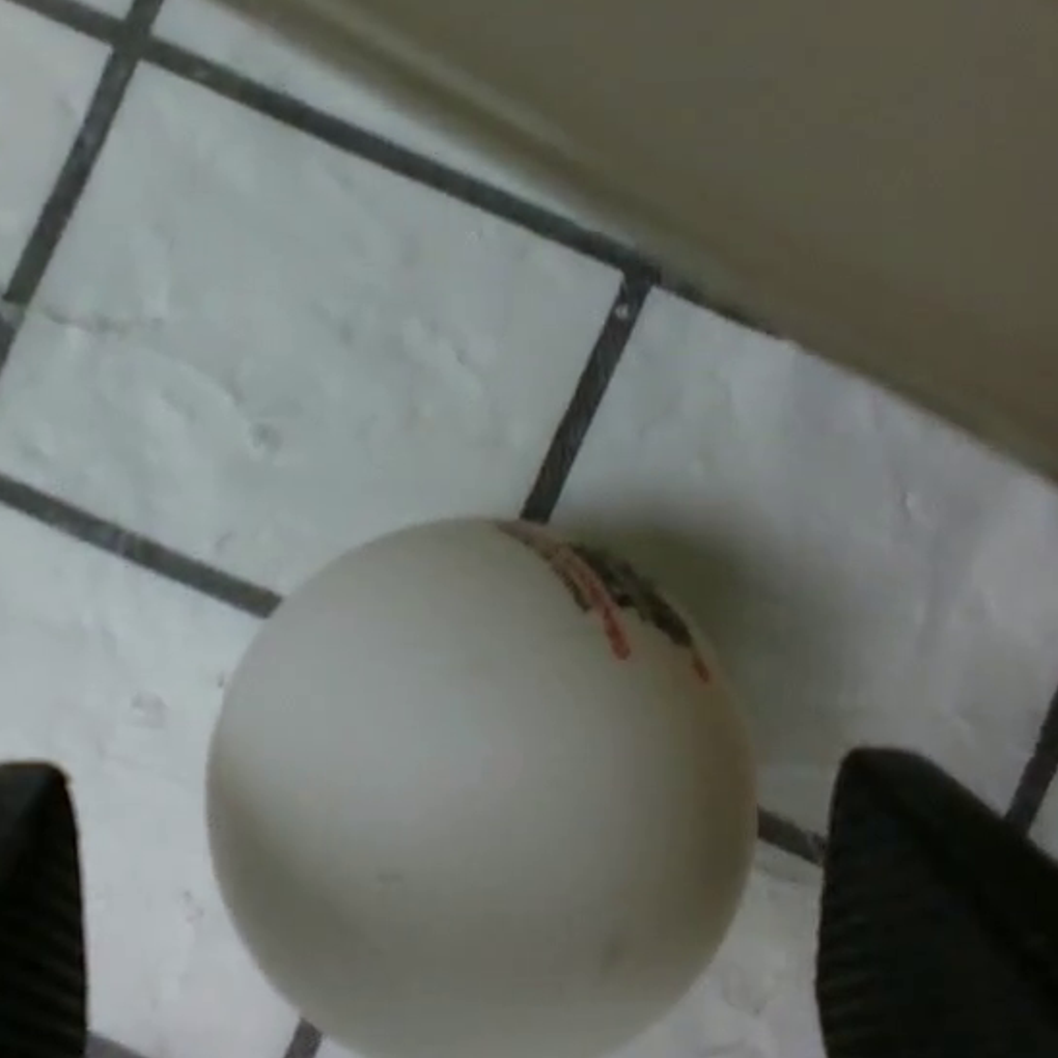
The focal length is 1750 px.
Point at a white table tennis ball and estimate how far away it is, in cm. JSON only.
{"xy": [481, 755], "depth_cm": 11.2}
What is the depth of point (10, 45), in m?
0.148
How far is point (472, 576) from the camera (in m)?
0.119
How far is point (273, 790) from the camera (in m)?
0.116
